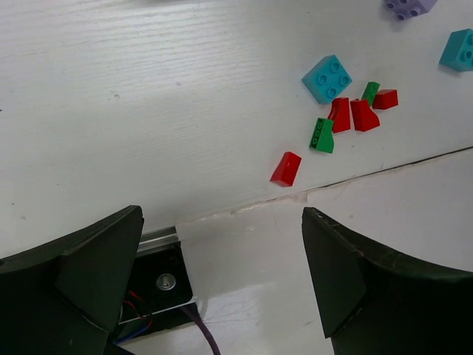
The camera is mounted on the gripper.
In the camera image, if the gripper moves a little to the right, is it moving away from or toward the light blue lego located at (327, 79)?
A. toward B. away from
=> A
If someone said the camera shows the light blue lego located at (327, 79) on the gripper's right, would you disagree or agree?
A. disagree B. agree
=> B
